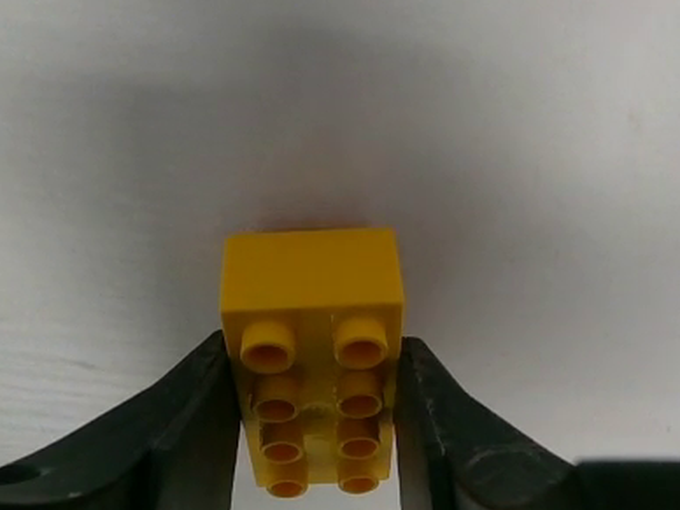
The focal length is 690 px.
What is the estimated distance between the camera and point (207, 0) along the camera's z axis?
0.352 feet

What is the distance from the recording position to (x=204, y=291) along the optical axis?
5.72 inches

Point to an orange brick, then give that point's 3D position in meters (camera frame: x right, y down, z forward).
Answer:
(314, 293), at (-0.004, 0.007, 0.119)

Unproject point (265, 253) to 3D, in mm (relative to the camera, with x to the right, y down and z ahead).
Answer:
(-13, 0, 125)

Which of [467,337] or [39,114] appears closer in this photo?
[39,114]

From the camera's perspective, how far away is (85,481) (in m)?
0.071

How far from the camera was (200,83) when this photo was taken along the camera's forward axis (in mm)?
116

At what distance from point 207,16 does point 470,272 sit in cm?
7.6

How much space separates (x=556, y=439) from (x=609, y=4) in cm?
12.5

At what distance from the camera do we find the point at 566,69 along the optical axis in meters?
0.121

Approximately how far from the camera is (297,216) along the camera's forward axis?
13.5cm

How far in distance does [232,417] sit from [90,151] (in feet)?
0.178

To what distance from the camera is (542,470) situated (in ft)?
0.249

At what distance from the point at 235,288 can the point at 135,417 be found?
0.032 meters

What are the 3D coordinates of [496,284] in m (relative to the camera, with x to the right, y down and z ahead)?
(0.035, 0.007, 0.153)

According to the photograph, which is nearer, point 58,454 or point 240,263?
point 58,454

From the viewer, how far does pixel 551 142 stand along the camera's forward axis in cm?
13.0
